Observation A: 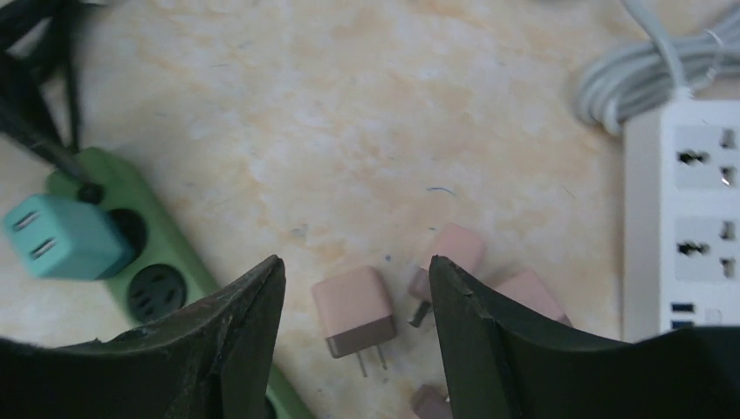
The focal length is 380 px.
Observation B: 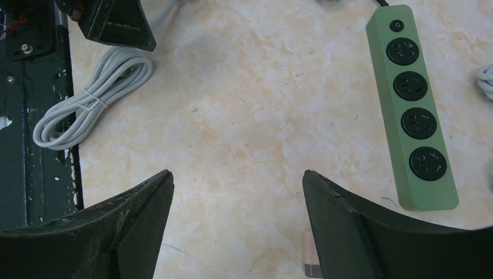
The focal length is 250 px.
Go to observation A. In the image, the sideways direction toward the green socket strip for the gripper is left.
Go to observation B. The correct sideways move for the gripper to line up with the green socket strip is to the right.
